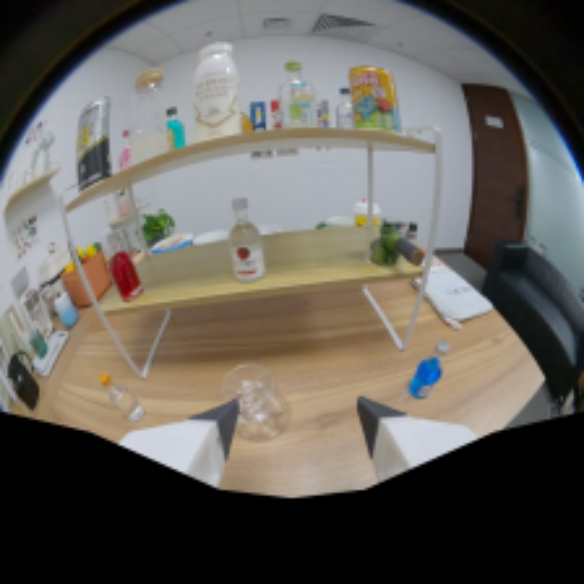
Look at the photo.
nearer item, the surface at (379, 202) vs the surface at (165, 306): The surface at (165, 306)
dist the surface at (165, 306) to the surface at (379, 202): 87.7 in
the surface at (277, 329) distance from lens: 17.2 in
